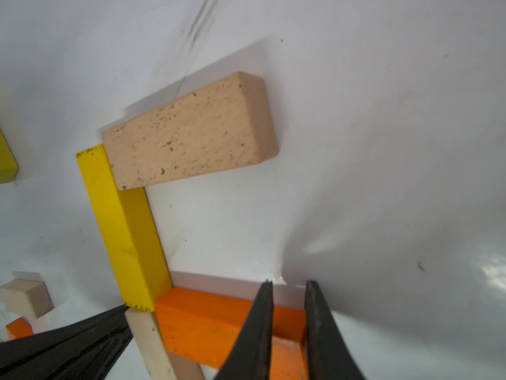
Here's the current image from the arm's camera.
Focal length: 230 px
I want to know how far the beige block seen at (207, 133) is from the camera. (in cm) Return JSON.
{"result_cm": 8.4}
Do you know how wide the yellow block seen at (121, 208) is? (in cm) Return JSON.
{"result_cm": 3.1}
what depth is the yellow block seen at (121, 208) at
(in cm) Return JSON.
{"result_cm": 11.7}
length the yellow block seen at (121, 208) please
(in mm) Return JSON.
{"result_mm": 84}
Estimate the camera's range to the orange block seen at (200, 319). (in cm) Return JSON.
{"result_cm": 10.8}
